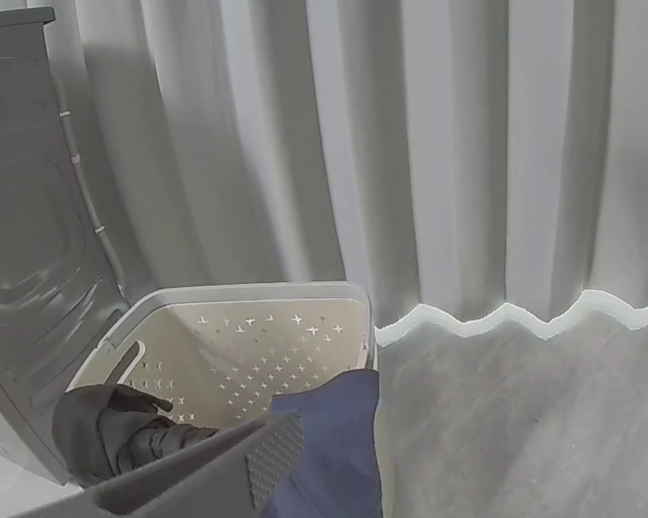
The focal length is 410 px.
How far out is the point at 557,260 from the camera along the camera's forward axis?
777mm

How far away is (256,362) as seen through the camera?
711 mm

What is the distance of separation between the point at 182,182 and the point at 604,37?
943 millimetres

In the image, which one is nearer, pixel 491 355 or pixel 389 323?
pixel 491 355

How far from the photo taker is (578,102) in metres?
0.616

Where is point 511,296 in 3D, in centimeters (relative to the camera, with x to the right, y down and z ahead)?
(44.0, 9.8, 92.4)

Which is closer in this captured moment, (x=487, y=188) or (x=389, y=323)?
(x=487, y=188)

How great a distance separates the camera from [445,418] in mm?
759

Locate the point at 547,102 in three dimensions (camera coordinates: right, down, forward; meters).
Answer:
(0.394, -0.289, 0.643)

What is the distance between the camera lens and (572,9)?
0.526 m

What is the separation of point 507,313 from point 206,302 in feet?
2.249

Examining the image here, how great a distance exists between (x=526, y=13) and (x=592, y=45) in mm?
139

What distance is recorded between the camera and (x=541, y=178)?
720 mm

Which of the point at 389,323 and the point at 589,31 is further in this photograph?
the point at 389,323

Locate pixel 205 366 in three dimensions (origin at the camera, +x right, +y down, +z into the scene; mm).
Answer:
(-207, 181, 735)

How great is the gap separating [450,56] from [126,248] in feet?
2.947

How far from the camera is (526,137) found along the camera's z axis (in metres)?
0.716

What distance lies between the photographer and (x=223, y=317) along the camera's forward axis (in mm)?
678

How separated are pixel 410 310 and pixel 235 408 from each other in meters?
0.469

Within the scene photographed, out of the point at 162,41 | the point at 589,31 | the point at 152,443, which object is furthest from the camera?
the point at 162,41

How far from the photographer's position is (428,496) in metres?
0.630

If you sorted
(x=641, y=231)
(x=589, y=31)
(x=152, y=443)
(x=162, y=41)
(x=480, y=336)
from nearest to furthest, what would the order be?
(x=152, y=443), (x=589, y=31), (x=641, y=231), (x=162, y=41), (x=480, y=336)

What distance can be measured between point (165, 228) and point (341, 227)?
1.550 feet
